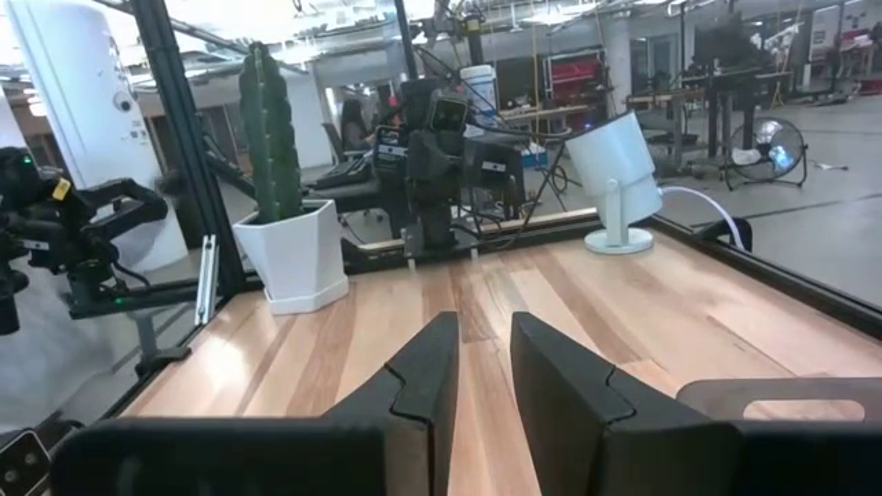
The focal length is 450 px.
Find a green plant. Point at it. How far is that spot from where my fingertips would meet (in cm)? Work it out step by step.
Where the fingertips would meet: at (485, 326), depth ≈ 10.9 cm
Green plant: at (265, 105), depth ≈ 58.3 cm
Ahead = object depth - fingertip depth = 58.3 - 10.9 = 47.4 cm
Right of the fingertips ≈ -24.2 cm
Down from the fingertips ≈ -20.8 cm
Straight-line distance = √(ahead² + right² + down²) = √(47.4² + (-24.2)² + (-20.8)²) = 57.1 cm
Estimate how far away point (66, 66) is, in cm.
297.6
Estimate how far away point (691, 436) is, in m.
0.042
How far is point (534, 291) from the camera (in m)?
0.598
